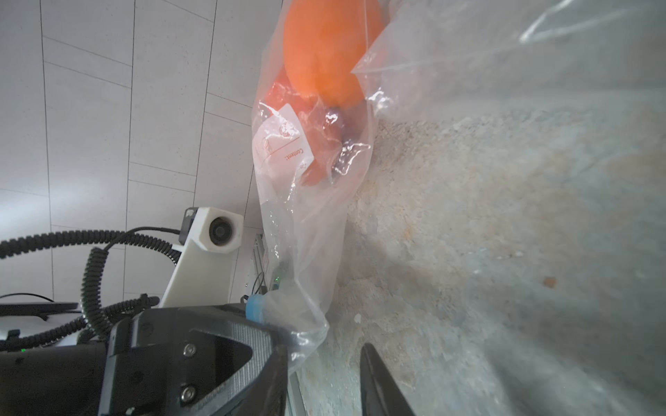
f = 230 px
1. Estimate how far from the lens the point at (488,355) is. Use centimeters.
9.4 cm.
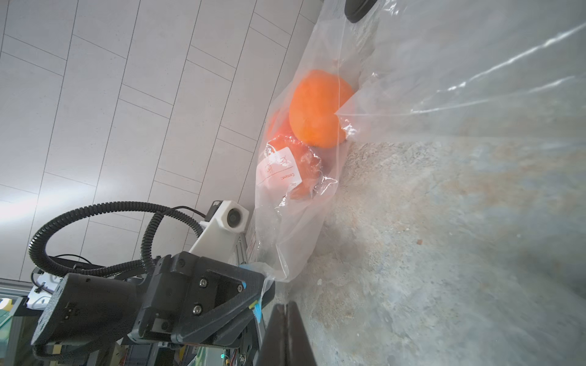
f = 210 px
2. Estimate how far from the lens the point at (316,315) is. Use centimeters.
21.8 cm.
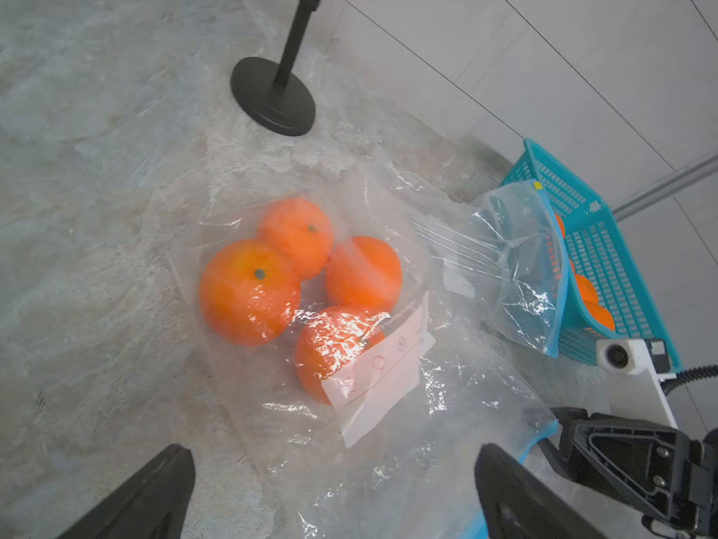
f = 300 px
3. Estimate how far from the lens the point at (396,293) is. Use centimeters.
26.1 cm.
